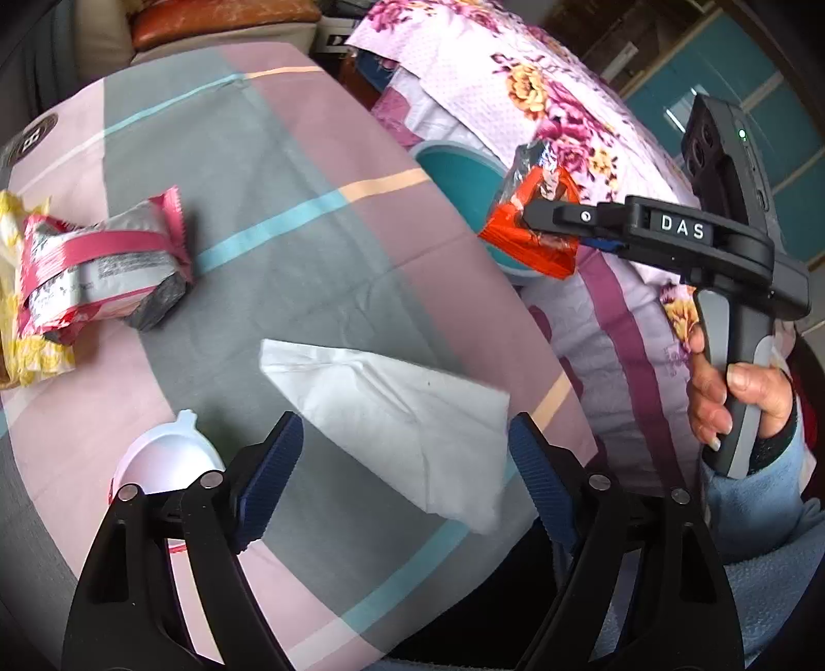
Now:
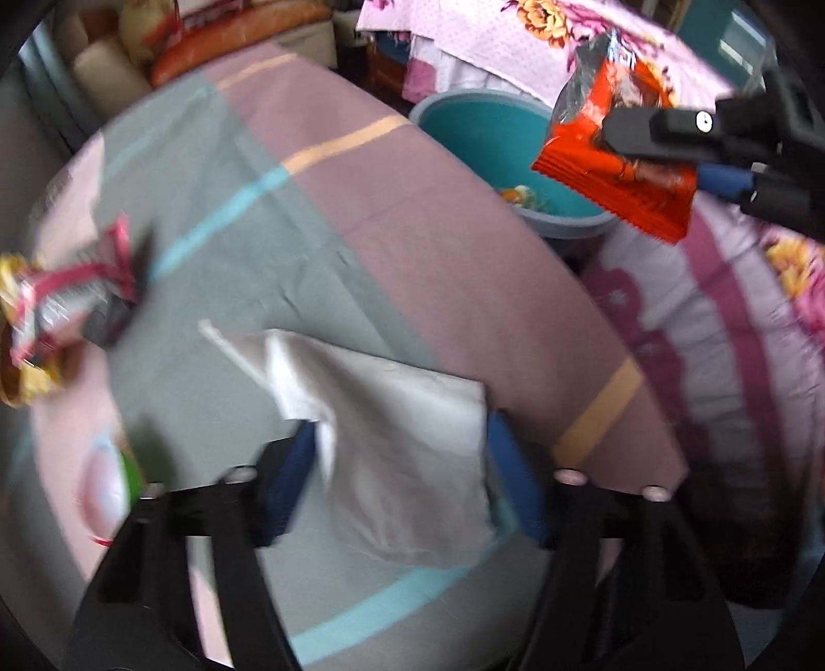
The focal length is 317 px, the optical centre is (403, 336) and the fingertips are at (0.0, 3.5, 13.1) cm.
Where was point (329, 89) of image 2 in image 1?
[362, 122]
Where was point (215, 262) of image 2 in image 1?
[286, 266]
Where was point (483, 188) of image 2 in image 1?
[482, 246]
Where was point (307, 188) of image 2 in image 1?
[364, 218]
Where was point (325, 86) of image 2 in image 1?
[359, 118]
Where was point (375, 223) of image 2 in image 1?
[420, 261]
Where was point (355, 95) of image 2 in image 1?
[383, 136]
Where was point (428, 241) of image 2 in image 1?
[454, 282]
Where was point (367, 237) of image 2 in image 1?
[416, 272]
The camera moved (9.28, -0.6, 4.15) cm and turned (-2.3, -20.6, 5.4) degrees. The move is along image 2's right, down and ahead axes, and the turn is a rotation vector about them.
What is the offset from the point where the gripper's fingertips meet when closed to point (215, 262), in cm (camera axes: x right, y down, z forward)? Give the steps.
In image 1: (286, 266)
Lens distortion: too large to triangulate
Depth ≈ 14.3 cm
Right of the camera ≈ -9.9 cm
Down from the camera ≈ -3.9 cm
From the fingertips = (right, down, depth) - fingertips = (-9.9, -3.9, 14.3) - (0.0, 3.5, 13.1) = (-9.9, -7.4, 1.2) cm
If I closed now, would that point be between the fingertips? no
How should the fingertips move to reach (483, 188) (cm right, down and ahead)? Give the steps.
In image 1: (482, 246)
Lens distortion: large, but it has little effect on this depth
Without the rotation = (482, 246) rotated by (2.3, 20.6, -5.4) degrees = (612, 200)
Shift in x = 612 - 483 = 129 px
Pixels from centre = 612 - 403 = 209 px
Depth = (focal length · move right - pixels from centre · move ahead) / shift = (317 · 9.28 - 209 · 4.15) / 129 = (2941.76 - 867.35) / 129 = 2074.41 / 129 = 16.1 cm
Right of the camera ≈ 4.5 cm
Down from the camera ≈ -8.4 cm
From the fingertips = (right, down, depth) - fingertips = (4.5, -8.4, 16.1) - (0.0, 3.5, 13.1) = (4.5, -11.9, 3.0) cm
If I closed now, would that point be between the fingertips? no
